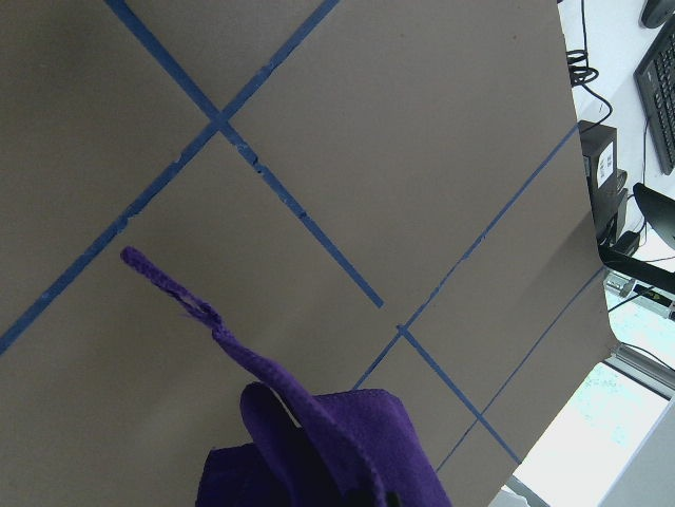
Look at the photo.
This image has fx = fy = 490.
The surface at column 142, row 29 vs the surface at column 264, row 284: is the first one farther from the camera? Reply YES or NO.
NO.
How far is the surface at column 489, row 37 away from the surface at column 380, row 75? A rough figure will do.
Approximately 16 cm.
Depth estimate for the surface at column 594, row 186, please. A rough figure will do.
Approximately 92 cm.
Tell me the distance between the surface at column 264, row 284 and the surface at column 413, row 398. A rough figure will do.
Approximately 39 cm.
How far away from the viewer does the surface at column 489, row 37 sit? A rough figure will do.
Approximately 54 cm.
